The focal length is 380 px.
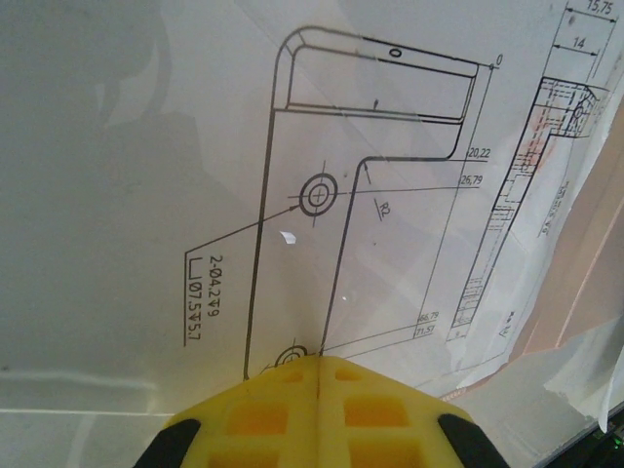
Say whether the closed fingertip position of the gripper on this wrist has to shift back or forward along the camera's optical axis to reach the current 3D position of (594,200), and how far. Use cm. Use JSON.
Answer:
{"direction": "forward", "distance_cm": 3.5}

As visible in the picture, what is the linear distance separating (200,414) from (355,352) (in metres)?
0.04

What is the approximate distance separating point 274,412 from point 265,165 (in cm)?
4.4

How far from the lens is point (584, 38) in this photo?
0.08 m

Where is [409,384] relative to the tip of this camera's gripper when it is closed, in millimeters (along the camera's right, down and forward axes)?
(27, 10, 19)

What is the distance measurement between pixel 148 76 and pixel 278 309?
4.5 centimetres

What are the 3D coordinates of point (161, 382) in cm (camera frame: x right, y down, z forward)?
(-2.7, 2.7, 6.8)

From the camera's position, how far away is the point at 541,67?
0.08 meters

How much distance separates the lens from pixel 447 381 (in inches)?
4.97

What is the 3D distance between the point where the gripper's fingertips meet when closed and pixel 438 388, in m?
0.05

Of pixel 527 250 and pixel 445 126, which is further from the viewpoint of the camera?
pixel 527 250

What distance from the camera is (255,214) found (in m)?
0.06

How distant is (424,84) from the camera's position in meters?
0.07

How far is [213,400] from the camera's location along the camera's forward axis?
0.07 metres

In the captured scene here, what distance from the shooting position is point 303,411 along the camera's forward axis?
0.07 metres

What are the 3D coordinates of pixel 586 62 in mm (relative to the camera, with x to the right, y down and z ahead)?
(62, -38, 85)

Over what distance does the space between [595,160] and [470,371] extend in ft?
0.26

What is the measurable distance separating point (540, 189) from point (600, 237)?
0.240 ft

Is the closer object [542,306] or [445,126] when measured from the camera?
[445,126]

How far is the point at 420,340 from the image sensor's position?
0.11 metres

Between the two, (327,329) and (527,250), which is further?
(527,250)

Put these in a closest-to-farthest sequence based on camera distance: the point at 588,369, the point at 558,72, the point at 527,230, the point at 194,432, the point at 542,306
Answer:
the point at 194,432 < the point at 558,72 < the point at 527,230 < the point at 542,306 < the point at 588,369

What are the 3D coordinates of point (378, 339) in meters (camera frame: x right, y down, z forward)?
(0.016, 0.026, 0.095)

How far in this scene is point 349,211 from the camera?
7.1cm

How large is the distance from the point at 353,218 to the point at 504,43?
0.143 ft

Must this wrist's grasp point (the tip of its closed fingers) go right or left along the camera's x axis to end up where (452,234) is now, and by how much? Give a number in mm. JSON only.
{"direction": "right", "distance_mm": 32}

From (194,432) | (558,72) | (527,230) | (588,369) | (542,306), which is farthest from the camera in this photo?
(588,369)
